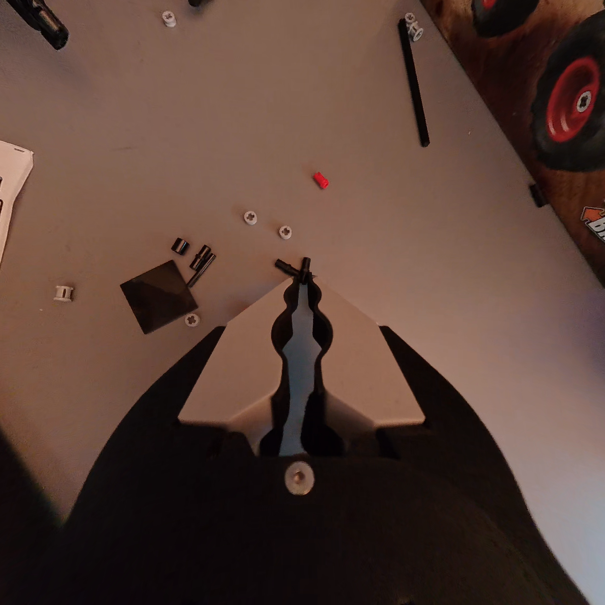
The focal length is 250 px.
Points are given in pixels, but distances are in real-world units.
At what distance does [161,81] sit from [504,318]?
0.878 feet

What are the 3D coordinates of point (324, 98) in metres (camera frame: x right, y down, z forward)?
(0.015, -0.138, 0.171)

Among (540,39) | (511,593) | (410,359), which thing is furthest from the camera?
(540,39)

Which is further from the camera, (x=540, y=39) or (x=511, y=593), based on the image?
(x=540, y=39)

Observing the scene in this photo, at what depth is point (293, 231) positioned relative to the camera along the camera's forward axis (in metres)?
0.159

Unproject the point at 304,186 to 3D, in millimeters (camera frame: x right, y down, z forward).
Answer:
(1, -75, 163)

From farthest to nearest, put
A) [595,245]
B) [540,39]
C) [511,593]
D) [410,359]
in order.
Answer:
[595,245]
[540,39]
[410,359]
[511,593]

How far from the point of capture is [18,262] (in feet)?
0.472

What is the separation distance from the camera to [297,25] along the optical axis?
176 mm

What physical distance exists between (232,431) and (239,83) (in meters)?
0.207

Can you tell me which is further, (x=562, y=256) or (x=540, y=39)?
(x=562, y=256)

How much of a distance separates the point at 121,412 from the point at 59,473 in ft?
0.134

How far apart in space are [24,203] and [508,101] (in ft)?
1.008

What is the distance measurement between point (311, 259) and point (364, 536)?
0.133m

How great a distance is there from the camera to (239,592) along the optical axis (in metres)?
0.037

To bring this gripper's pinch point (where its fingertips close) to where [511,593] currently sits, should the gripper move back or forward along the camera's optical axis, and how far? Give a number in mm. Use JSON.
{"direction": "back", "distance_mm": 115}

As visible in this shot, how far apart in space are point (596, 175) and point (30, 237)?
0.328 metres

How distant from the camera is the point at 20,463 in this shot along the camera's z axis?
0.132 meters

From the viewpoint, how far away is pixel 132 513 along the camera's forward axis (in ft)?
0.146

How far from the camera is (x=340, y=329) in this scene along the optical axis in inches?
3.67

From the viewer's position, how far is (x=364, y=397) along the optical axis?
69 mm

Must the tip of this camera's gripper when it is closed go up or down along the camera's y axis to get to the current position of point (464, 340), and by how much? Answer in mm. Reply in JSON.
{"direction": "down", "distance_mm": 39}

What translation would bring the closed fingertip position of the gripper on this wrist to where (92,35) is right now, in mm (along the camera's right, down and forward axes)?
(-135, -156, 10)

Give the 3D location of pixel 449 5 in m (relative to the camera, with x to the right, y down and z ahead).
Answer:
(0.099, -0.199, 0.170)

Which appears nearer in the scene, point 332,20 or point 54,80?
point 54,80

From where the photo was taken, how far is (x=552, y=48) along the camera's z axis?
13.8 cm

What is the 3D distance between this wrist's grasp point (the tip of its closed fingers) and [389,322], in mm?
60
